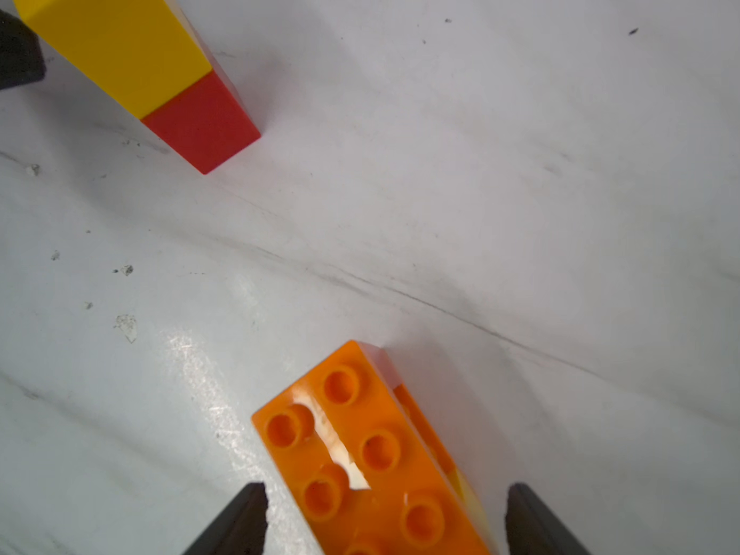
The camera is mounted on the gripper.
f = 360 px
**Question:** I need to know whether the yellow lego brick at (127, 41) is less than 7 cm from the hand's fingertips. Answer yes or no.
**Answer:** no

